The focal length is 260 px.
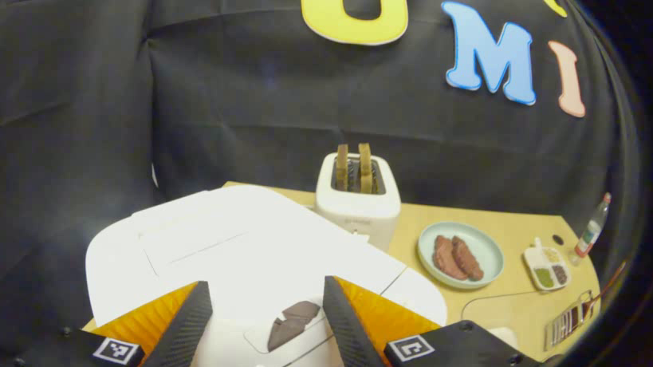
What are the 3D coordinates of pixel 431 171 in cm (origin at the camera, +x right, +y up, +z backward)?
(31.2, 3.8, -70.2)

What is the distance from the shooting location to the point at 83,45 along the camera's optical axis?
0.355m

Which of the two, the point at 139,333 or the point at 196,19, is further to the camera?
the point at 196,19

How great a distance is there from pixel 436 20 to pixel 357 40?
0.823 ft

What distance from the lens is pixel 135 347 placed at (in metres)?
0.055

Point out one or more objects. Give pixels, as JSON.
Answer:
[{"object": "dark button", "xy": [293, 322]}, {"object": "closed rice cooker", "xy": [245, 244]}]

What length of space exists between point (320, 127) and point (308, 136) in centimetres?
4.7

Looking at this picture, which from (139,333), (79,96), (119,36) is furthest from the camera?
(119,36)

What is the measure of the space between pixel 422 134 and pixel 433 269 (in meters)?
0.404

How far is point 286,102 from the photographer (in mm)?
670

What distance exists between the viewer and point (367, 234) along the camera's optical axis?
0.376 m

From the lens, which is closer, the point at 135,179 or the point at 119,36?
the point at 119,36

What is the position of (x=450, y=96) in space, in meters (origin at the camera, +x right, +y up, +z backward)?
(0.354, 0.256, -0.600)

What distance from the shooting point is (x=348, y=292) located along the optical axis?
0.455 feet

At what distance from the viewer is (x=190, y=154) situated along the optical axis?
77.5 cm

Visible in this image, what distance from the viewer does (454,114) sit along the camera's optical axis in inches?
24.35

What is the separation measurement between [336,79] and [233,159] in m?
0.427

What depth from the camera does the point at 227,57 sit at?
61.5cm
